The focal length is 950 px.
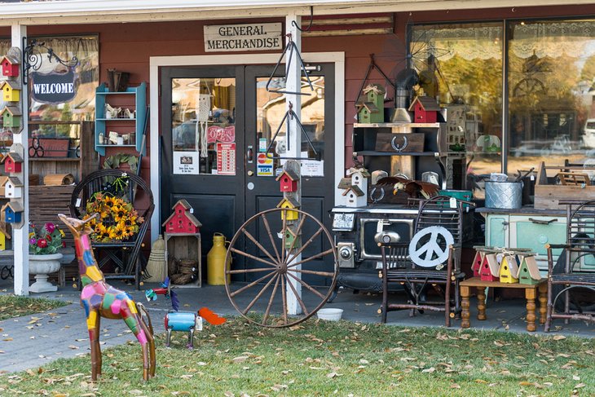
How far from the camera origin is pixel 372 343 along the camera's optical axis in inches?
283

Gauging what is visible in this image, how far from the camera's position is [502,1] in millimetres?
7629

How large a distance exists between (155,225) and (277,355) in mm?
4070

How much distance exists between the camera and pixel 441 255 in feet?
26.3

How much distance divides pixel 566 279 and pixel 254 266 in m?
3.80

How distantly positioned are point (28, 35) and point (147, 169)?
6.87 ft

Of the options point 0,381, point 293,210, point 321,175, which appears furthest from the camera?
point 321,175

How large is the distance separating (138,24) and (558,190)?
4.87 meters

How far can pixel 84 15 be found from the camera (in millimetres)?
8758

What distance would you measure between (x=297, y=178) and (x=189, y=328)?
1878 millimetres

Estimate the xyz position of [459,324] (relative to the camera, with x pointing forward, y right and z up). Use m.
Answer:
(7.95, 1.35, -1.05)

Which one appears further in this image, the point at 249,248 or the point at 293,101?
the point at 249,248

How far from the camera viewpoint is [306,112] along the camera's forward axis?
32.5ft

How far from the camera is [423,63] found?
30.9 feet

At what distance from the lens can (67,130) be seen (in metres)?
10.7

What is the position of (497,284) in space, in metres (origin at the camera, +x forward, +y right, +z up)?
(7.73, 1.62, -0.70)

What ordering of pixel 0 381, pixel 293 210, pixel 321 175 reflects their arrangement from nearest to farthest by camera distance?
pixel 0 381 → pixel 293 210 → pixel 321 175

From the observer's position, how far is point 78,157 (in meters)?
10.5

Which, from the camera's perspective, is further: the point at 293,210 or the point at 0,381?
the point at 293,210

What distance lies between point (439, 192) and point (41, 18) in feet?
13.4

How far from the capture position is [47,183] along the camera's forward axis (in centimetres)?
1041

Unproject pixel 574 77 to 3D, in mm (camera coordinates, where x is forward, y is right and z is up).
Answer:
(8922, 2585, 1135)
